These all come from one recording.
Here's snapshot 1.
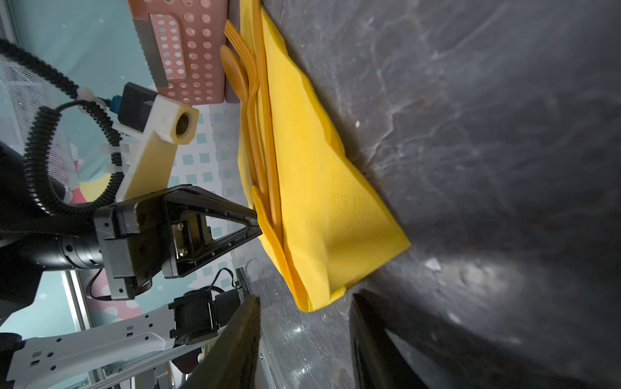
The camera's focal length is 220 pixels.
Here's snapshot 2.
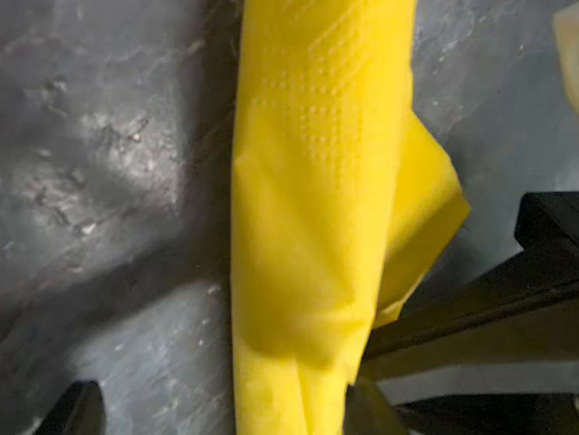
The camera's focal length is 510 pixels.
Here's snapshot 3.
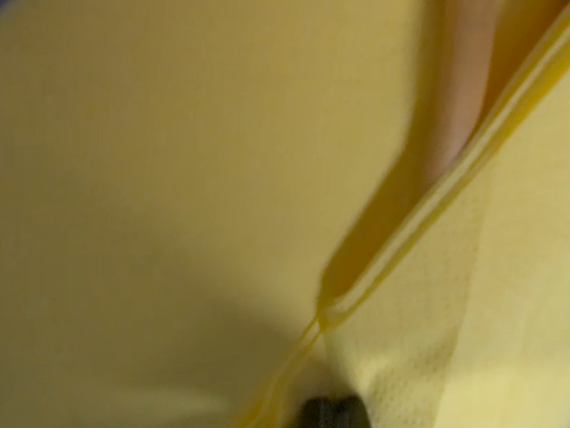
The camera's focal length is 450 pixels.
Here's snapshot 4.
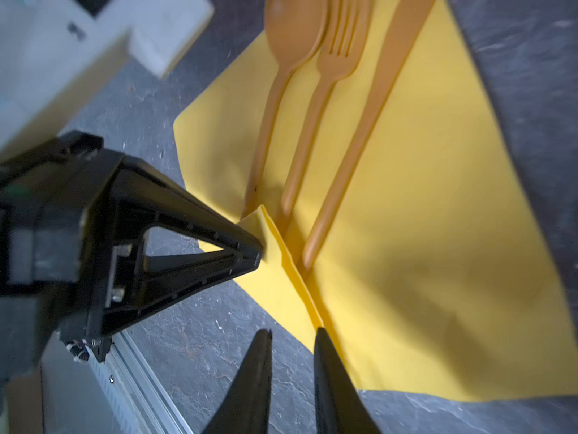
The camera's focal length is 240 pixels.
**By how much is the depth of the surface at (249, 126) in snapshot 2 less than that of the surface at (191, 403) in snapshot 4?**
0.143 metres

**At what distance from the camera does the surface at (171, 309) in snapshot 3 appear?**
0.076 metres

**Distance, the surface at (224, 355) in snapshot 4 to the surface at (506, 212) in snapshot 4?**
0.202 metres

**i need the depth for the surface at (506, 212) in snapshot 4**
0.093 metres

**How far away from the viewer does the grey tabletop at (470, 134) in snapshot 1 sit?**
0.046 metres

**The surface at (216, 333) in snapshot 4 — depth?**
0.203 metres

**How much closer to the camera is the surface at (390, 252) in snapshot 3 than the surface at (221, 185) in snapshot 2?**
0.030 metres

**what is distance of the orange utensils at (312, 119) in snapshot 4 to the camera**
0.130 metres

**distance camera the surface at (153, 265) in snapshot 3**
0.072 metres

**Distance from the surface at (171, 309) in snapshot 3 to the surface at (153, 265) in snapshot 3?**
0.009 metres

